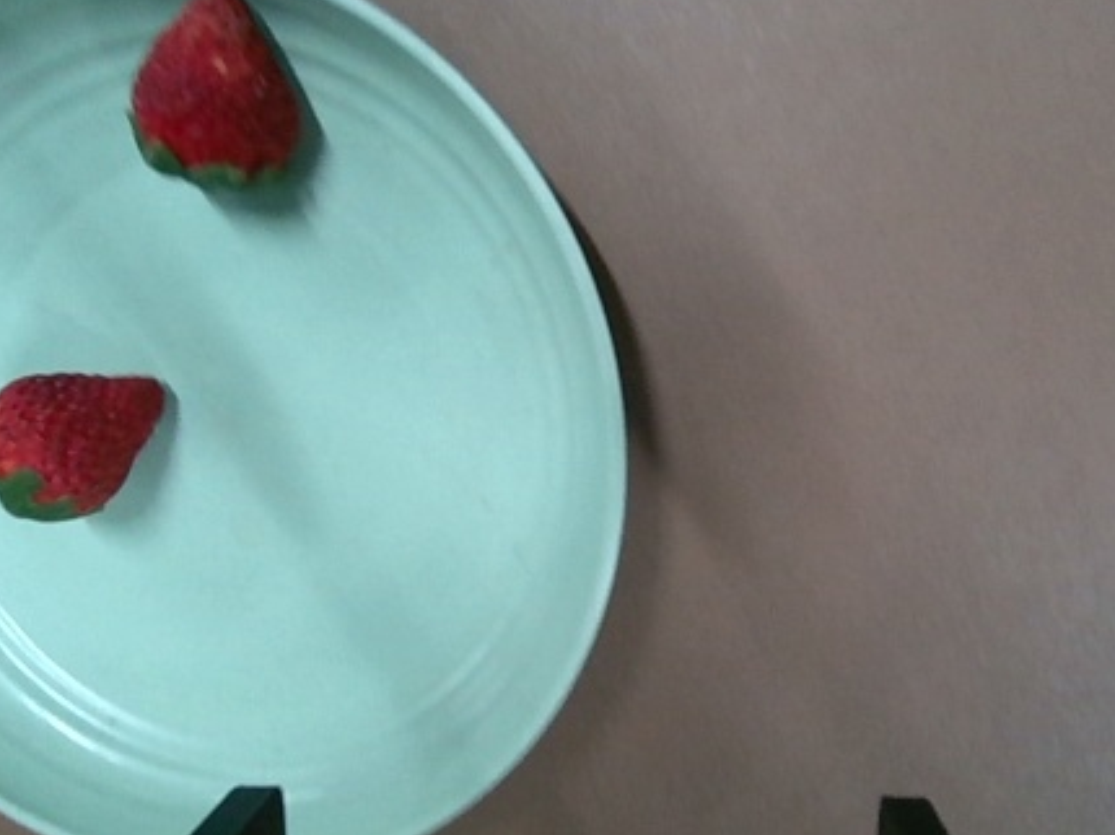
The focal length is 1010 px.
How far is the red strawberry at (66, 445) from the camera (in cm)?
21.2
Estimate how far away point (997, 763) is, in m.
0.224
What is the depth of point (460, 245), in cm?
21.1
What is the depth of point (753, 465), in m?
0.217
